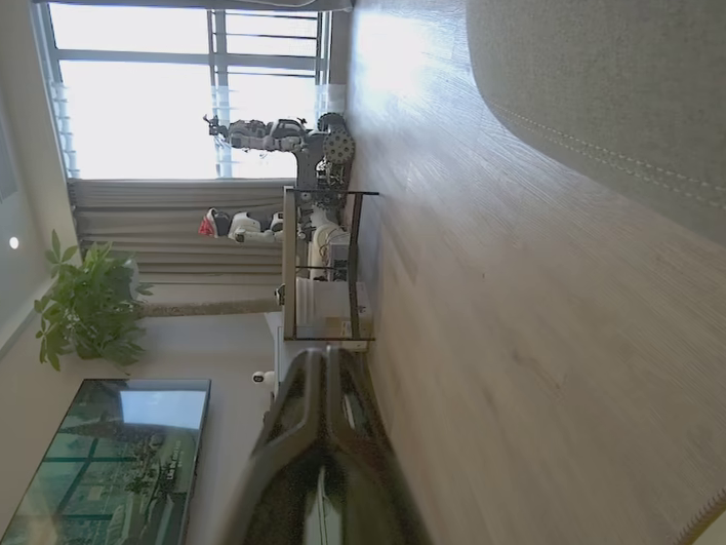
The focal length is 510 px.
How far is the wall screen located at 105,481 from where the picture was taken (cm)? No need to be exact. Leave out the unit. 224
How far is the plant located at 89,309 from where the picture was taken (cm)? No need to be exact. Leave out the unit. 320
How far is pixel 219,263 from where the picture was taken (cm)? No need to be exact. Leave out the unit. 401
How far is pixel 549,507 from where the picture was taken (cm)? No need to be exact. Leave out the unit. 97
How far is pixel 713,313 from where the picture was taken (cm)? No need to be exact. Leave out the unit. 60
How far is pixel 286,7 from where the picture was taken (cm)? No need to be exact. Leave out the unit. 334
